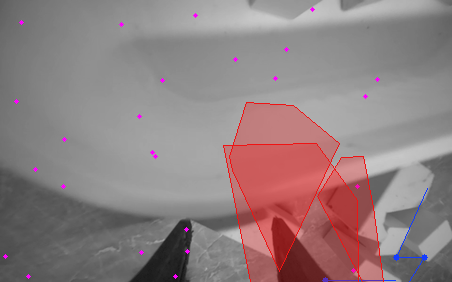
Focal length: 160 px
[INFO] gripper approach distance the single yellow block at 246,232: 0.9 cm
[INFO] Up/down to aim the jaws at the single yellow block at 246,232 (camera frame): down
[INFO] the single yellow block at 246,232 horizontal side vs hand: right
